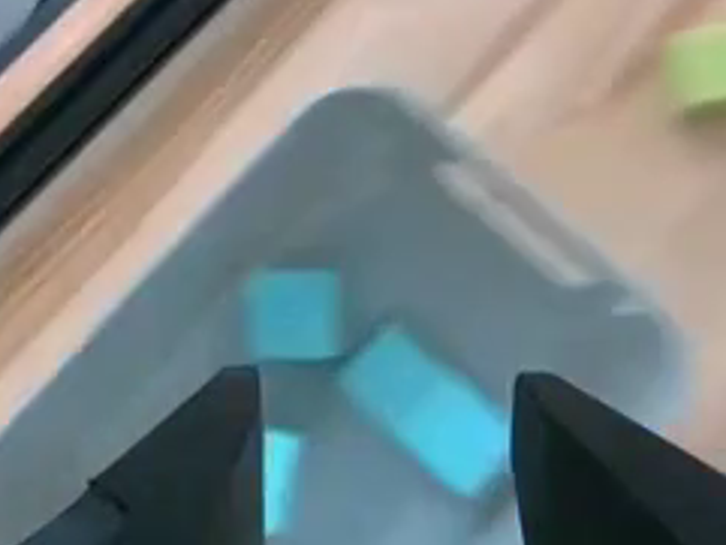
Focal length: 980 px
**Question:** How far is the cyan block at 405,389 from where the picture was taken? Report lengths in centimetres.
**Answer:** about 33.9 centimeters

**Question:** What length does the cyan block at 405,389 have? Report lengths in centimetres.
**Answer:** about 6.2 centimeters

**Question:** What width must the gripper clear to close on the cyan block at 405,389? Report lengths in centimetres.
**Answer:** about 3.2 centimeters

